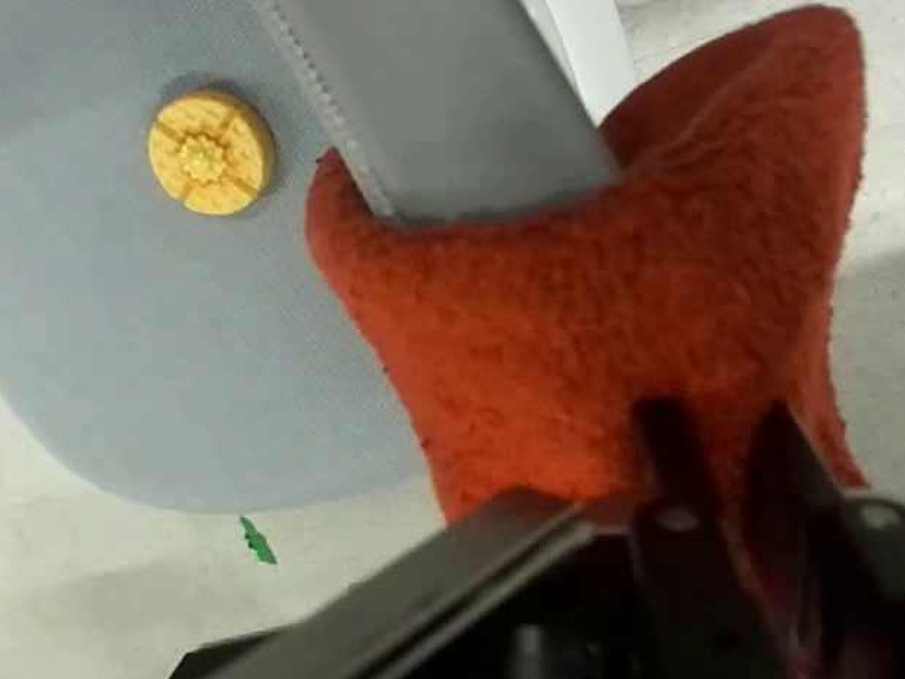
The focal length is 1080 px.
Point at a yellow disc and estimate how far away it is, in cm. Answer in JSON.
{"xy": [210, 152], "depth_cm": 63.6}
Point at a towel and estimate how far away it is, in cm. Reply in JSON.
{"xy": [583, 319], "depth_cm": 14.7}
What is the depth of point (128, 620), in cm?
154.1
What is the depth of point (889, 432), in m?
1.159
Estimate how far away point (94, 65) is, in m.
0.645
